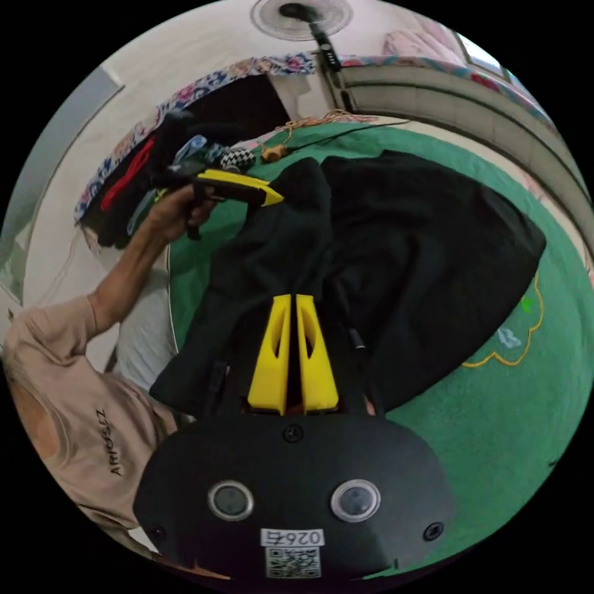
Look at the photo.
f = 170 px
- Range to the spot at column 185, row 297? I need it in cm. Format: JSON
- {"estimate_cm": 34.4}
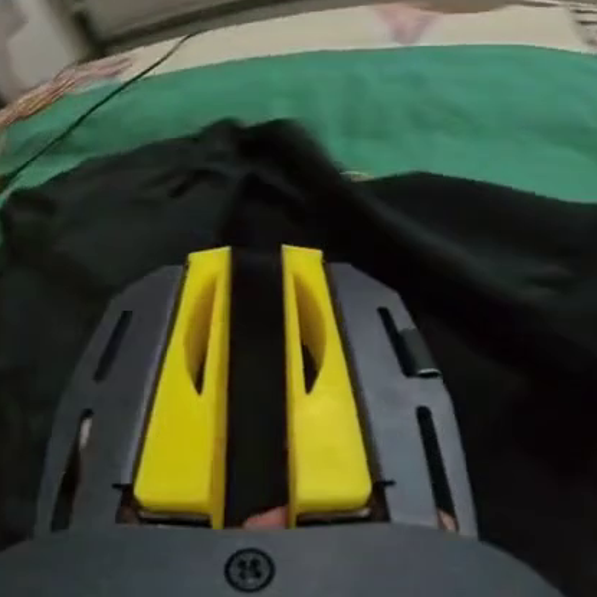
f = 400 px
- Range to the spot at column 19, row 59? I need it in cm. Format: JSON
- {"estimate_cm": 128.2}
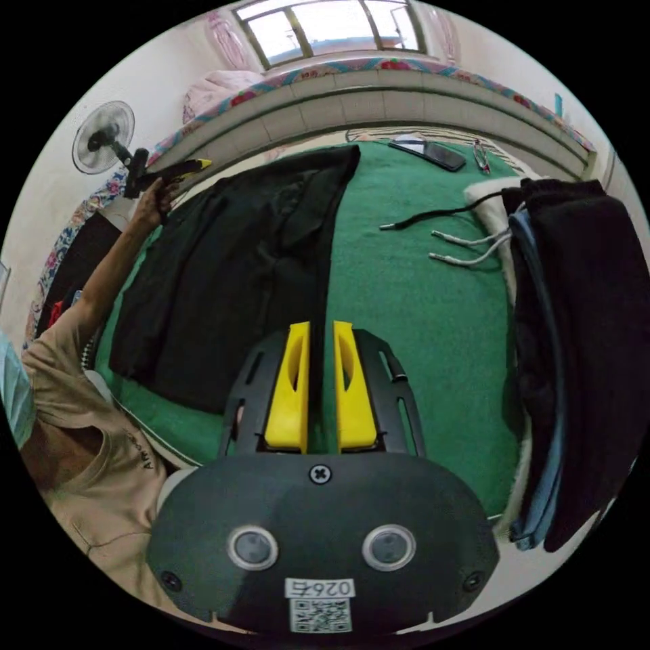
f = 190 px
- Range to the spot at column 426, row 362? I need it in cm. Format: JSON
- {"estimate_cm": 20.6}
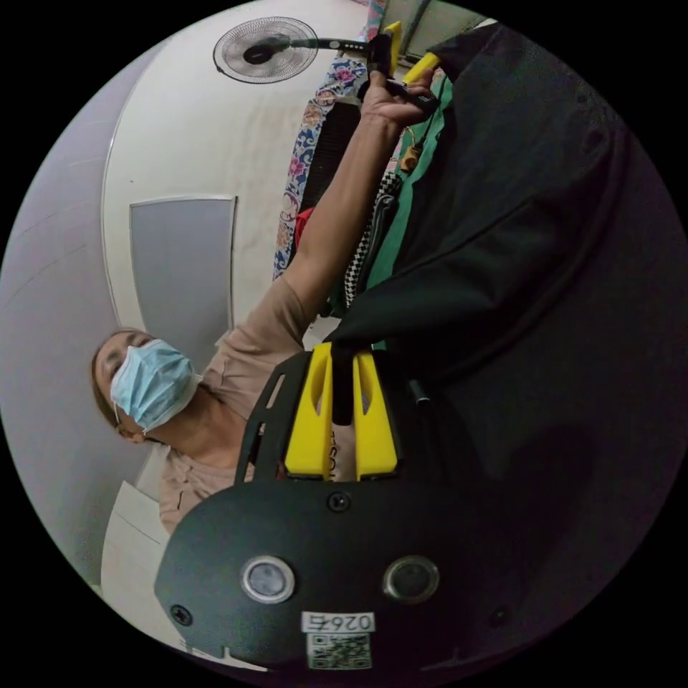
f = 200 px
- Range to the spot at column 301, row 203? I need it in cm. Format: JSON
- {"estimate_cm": 114.0}
